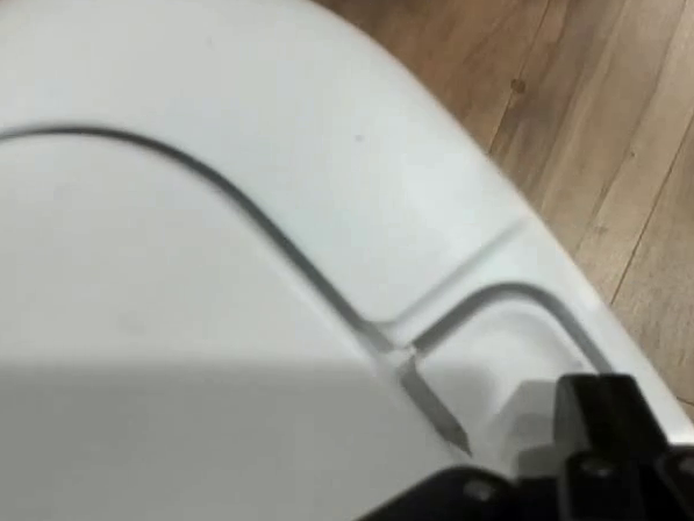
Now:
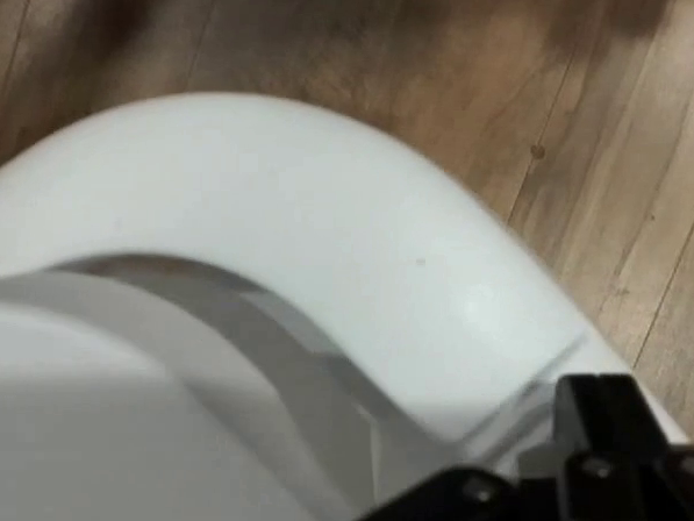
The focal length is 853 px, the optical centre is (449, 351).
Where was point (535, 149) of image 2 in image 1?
[515, 83]
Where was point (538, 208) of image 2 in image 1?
[518, 144]
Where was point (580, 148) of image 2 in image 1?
[561, 82]
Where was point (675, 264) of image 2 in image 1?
[654, 202]
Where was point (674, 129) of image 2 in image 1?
[656, 65]
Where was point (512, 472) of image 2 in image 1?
moved
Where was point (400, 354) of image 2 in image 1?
[339, 225]
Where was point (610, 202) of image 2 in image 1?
[590, 139]
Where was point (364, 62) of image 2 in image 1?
out of view
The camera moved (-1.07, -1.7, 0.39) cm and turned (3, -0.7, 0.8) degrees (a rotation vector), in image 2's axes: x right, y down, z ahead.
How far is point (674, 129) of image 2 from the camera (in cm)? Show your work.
In image 1: (656, 65)
Lens distortion: small
Without the rotation = (656, 65) rotated by (-3, 0.7, -0.8) degrees = (660, 110)
Parallax in y = 110 - 129 = -19 px
Pixels from centre = 110 - 351 = -241 px
Depth = (focal length * move down - pixels from centre * move ahead) / parallax = (853 * (-1.7) - (-241) * 0.39) / (-19) = (-1450.1 - (-93.99)) / (-19) = -1356.11 / (-19) = 71.4 cm
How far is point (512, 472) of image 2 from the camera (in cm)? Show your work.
In image 1: it moved, so can't triangulate
Depth ~ 17.2 cm
